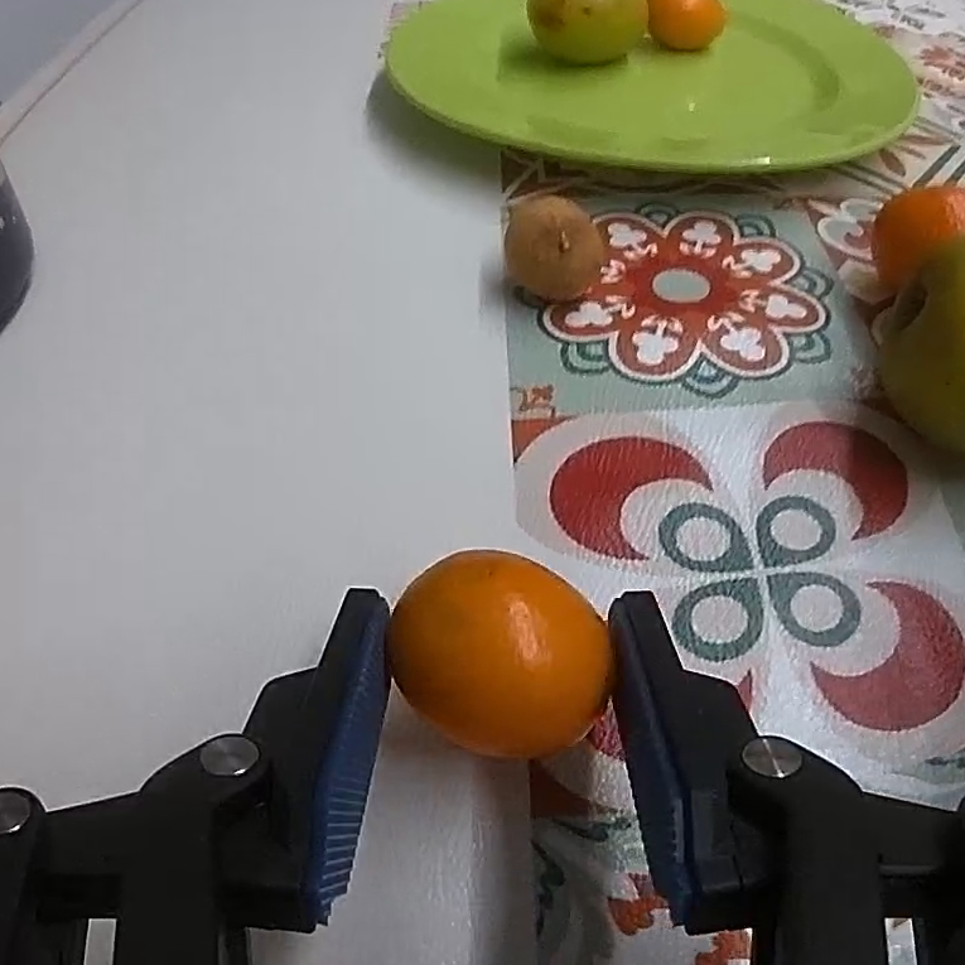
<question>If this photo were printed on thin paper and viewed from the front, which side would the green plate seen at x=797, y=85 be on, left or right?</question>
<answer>right</answer>
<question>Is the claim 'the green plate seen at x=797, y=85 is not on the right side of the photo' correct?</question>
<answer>no</answer>
